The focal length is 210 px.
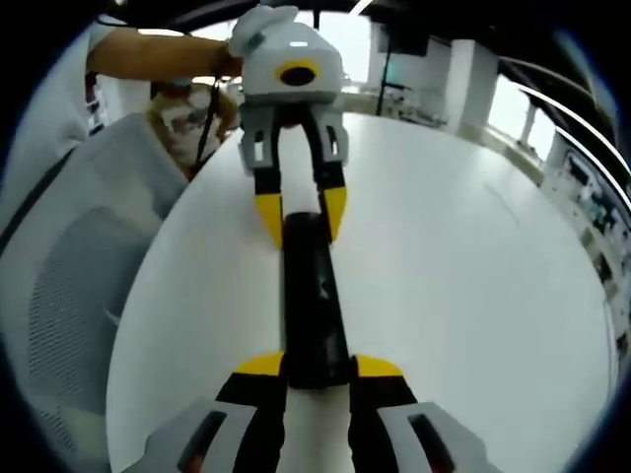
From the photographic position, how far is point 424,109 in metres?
2.111

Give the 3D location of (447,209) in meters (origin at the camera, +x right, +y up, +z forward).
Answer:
(0.180, 0.060, 0.246)

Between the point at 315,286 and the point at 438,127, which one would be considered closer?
the point at 315,286

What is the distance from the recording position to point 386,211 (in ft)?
0.753

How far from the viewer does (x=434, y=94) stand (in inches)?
79.93

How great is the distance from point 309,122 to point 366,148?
0.799 ft

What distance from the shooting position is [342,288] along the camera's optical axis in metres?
0.162

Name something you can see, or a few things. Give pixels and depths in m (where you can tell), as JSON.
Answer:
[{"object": "remote control", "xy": [314, 305], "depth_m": 0.125}, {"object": "grey mesh chair", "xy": [79, 286]}, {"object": "table", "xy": [463, 276], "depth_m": 0.172}]

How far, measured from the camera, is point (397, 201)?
24.5 centimetres

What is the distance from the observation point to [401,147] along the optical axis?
0.395 meters

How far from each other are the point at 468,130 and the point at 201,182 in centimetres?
367.3

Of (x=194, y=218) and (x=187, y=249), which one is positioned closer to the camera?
(x=187, y=249)

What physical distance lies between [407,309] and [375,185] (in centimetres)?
18.0

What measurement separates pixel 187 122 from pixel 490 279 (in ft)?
3.721

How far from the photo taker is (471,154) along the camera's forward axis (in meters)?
0.487

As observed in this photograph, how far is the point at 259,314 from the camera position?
14.4 centimetres

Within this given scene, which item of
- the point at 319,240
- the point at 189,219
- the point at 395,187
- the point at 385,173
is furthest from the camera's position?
the point at 385,173

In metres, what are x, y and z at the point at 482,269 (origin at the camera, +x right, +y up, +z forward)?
(0.184, -0.019, 0.178)
